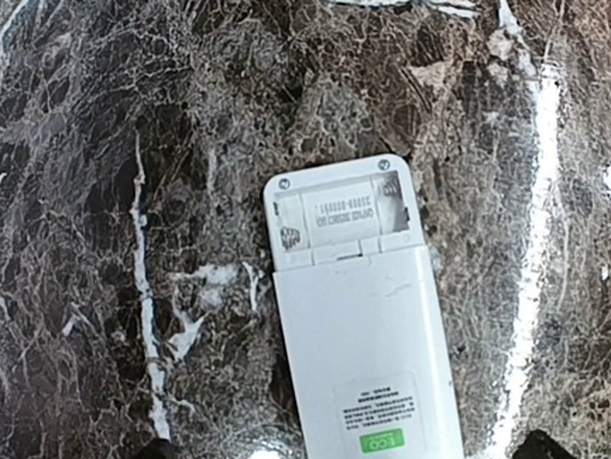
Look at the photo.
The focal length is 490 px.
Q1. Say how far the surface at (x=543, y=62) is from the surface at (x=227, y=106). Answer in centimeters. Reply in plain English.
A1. In the real scene, the surface at (x=543, y=62) and the surface at (x=227, y=106) are separated by 13.5 cm, point to point.

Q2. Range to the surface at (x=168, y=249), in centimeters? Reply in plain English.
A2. Relative to the camera, the surface at (x=168, y=249) sits at a depth of 19.0 cm.

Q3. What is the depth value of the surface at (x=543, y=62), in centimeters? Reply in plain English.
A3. The surface at (x=543, y=62) is at a depth of 17.9 cm.

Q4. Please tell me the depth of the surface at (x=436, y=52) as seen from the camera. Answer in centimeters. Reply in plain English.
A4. Measured from the camera, the surface at (x=436, y=52) is 18.5 cm away.

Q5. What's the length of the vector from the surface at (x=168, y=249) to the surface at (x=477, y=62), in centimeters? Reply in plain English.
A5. The surface at (x=168, y=249) and the surface at (x=477, y=62) sit about 14.7 cm from each other.

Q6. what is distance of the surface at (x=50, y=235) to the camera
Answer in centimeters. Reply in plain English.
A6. The camera sees the surface at (x=50, y=235) at a depth of 19.7 cm.

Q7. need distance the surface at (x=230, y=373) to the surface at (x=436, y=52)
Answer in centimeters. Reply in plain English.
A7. The distance separating the surface at (x=230, y=373) and the surface at (x=436, y=52) is roughly 15.3 cm.

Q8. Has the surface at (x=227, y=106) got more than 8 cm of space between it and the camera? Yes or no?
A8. Yes.

